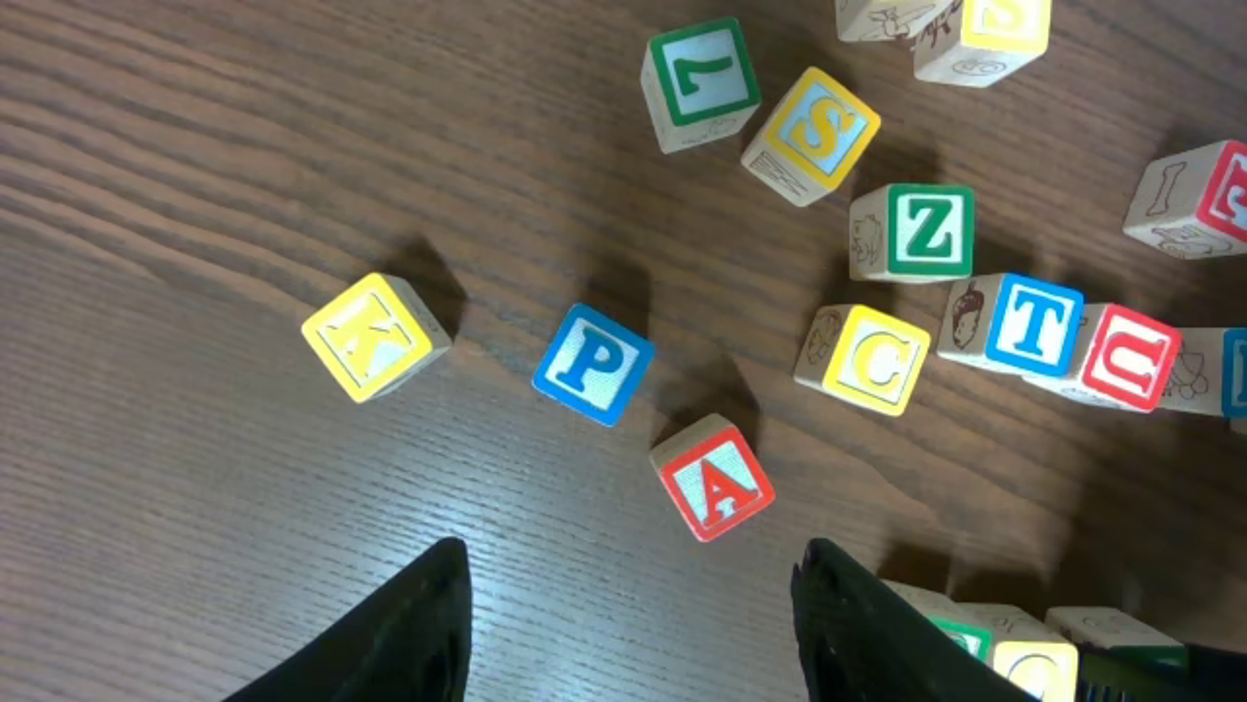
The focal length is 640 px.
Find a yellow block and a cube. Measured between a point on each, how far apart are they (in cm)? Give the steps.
Yellow block: pixel (994, 30), depth ≈ 20.5 cm
Cube: pixel (375, 332), depth ≈ 19.5 cm
Gap across the image ≈ 22.2 cm
Depth gap = 20.5 - 19.5 = 1.0 cm
Distance = sqrt(gap across the image^2 + depth gap^2) = sqrt(22.2^2 + 1.0^2) = 22.2 cm
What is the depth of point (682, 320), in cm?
23.2
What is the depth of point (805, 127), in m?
0.20
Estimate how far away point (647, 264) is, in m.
0.23
